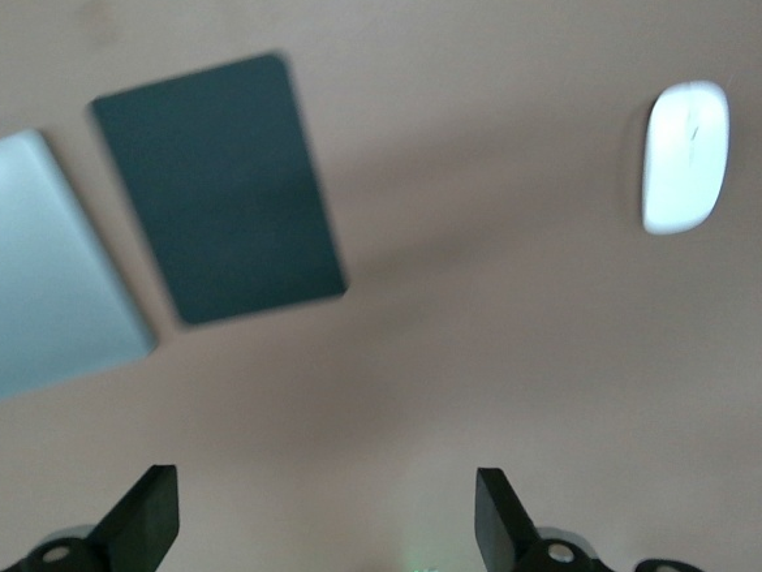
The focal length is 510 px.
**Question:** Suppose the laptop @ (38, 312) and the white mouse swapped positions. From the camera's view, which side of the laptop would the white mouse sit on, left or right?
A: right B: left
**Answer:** B

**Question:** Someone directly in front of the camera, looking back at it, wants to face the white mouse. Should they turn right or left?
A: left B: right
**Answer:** A

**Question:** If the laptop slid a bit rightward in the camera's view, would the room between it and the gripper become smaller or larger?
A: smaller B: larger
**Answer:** A

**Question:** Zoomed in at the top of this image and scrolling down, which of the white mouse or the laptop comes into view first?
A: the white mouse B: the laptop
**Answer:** A

